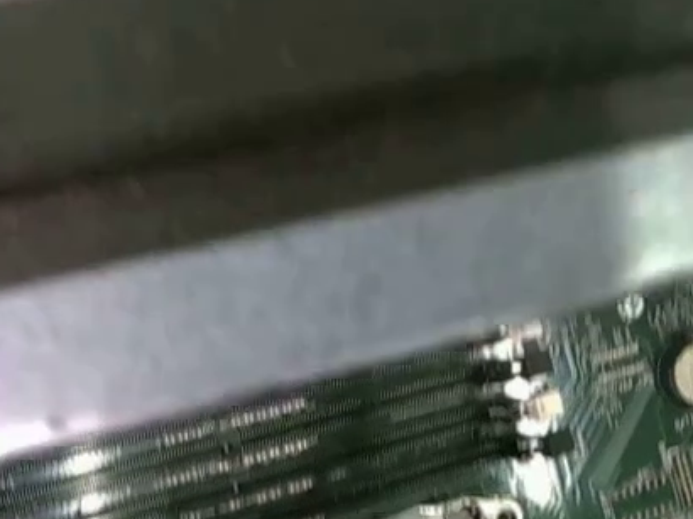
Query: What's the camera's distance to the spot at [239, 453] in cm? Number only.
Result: 16.9
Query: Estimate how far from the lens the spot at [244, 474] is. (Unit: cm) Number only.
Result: 16.9
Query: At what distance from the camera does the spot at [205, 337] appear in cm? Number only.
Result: 2.8
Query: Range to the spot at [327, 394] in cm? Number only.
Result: 17.5
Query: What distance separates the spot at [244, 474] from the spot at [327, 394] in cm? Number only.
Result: 2.9
